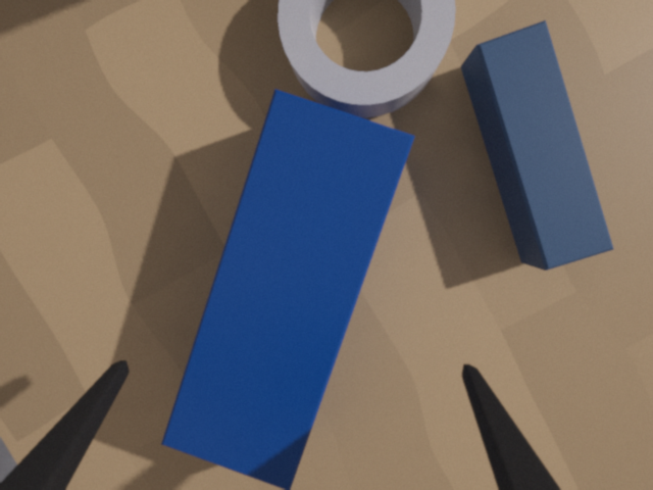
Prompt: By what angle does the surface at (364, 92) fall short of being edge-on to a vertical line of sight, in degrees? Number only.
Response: 90

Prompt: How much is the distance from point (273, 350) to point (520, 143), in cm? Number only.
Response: 9.0

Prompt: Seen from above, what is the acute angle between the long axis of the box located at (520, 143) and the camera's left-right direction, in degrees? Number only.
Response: 72

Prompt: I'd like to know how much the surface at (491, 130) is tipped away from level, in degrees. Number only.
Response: 90

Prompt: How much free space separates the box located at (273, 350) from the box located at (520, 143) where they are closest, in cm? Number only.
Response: 2.6

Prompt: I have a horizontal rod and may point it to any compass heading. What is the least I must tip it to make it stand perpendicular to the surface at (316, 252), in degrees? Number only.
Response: 90

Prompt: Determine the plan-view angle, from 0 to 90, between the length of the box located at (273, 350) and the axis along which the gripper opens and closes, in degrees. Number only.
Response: 71

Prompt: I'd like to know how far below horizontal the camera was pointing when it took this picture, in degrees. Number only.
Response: 84

